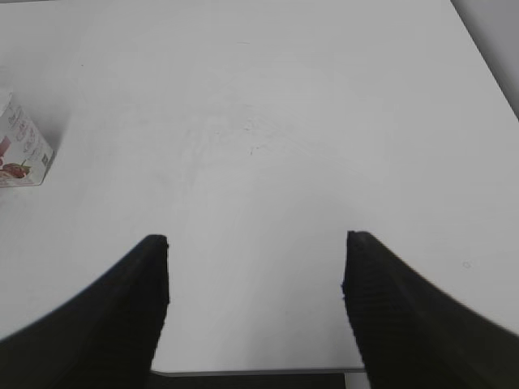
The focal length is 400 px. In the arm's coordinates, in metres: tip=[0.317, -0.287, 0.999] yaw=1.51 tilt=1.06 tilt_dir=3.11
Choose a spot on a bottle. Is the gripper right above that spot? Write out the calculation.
Bottle: at (20, 149)
Spot straight below the gripper: (267, 388)
Error right in the image ≈ -0.242 m
Error up in the image ≈ 0.218 m
Image right, in the arm's axes = (cos(yaw), sin(yaw)) = (cos(1.51), sin(1.51)) = (0.061, 0.998)
Image up, in the arm's axes = (-sin(yaw), cos(yaw)) = (-0.998, 0.061)
Move = error right * image right + error up * image up = -0.242 * (0.061, 0.998) + 0.218 * (-0.998, 0.061) = (-0.232, -0.228) m
New position = tip + move = (0.317, -0.287) + (-0.232, -0.228) = (0.085, -0.515) m
Length of the move = sqrt((-0.232)^2 + (-0.228)^2) = 0.325 m
Lined up (within 0.02 m)? 0.325 >= 0.02, so no
